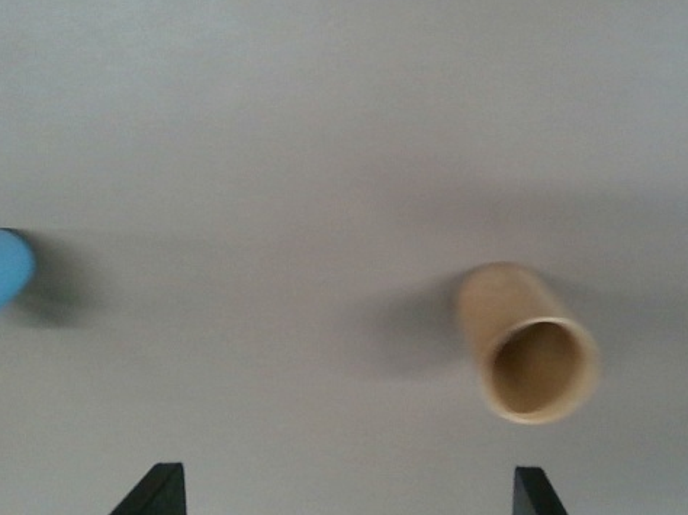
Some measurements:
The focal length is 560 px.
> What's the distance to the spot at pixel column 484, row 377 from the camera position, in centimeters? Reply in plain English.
The spot at pixel column 484, row 377 lies at roughly 38.5 centimeters from the camera.
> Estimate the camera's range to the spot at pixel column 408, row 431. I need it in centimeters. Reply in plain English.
The spot at pixel column 408, row 431 appears at a camera distance of 53.6 centimeters.
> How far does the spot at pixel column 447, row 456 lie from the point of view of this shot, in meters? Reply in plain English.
The distance from the camera to the spot at pixel column 447, row 456 is 0.542 meters.
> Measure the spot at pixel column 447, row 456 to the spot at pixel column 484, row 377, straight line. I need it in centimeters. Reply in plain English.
Measured in 3D, the distance from the spot at pixel column 447, row 456 to the spot at pixel column 484, row 377 is 19.3 centimeters.
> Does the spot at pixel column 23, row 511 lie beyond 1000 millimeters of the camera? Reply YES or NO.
NO
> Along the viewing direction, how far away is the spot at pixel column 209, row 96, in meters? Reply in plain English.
Seen from the camera, the spot at pixel column 209, row 96 lies at a depth of 0.458 meters.
